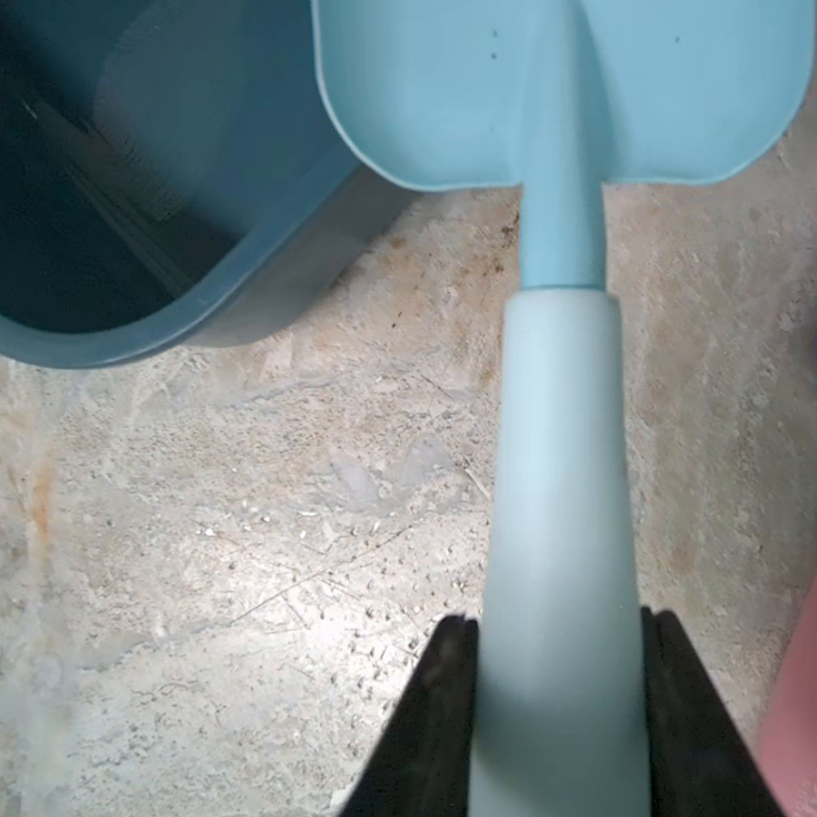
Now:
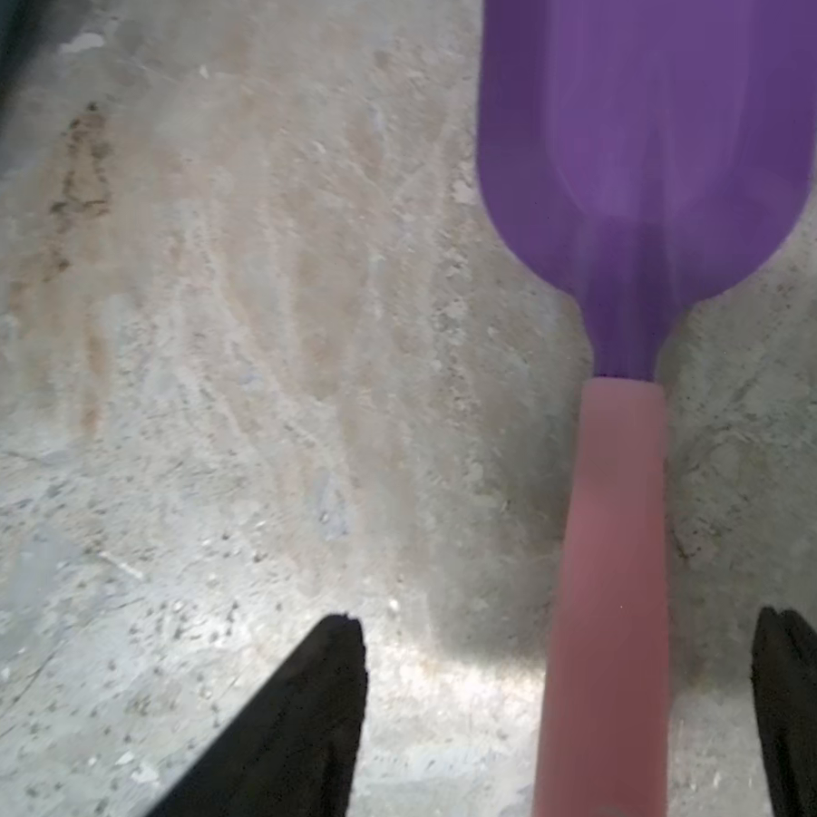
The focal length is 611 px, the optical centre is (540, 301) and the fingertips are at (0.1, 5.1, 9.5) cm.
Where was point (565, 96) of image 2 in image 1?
out of view
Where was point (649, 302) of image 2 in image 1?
out of view
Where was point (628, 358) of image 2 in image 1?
out of view
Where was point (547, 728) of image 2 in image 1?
[772, 716]
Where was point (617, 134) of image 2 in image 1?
out of view
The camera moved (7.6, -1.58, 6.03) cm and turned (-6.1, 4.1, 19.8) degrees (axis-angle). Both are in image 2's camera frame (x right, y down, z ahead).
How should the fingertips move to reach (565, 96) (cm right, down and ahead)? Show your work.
Same point in image 1: out of view, so can't triangulate
Estimated depth ≈ 13.1 cm
Right of the camera ≈ 0.5 cm
Down from the camera ≈ -4.1 cm
Offset = (right, down, depth) - fingertips = (0.5, -4.1, 13.1) - (0.1, 5.1, 9.5) = (0.4, -9.2, 3.6) cm
Between the fingers? no
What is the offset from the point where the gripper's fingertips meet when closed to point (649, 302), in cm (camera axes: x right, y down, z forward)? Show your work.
Same point in image 1: out of view, so can't triangulate
Estimated depth ≈ 12.7 cm
Right of the camera = (x - centre x) × depth / focal length = (649 - 540) × 12.7 / 611 = 2.3 cm
Down from the camera = (y - centre y) × depth / focal length = (302 - 301) × 12.7 / 611 = 0.0 cm
Offset = (right, down, depth) - fingertips = (2.3, 0.0, 12.7) - (0.1, 5.1, 9.5) = (2.2, -5.1, 3.2) cm
Between the fingers? no
